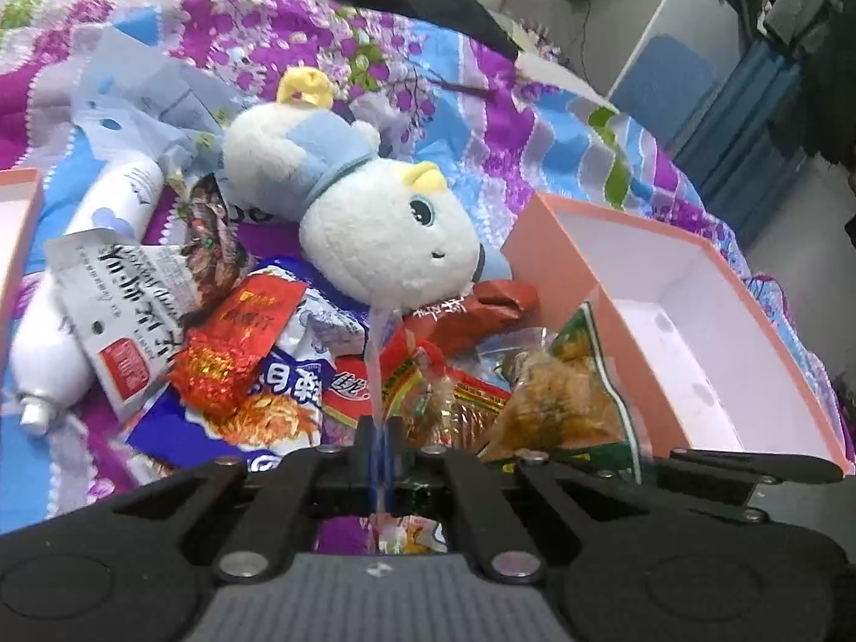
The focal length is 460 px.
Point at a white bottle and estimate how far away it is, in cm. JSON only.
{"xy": [51, 370], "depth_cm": 20.9}
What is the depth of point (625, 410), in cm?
17.4
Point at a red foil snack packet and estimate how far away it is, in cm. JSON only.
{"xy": [216, 370], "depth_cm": 25.5}
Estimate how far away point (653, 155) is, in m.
0.749
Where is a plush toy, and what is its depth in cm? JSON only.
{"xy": [383, 228], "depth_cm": 30.2}
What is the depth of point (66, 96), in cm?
35.2
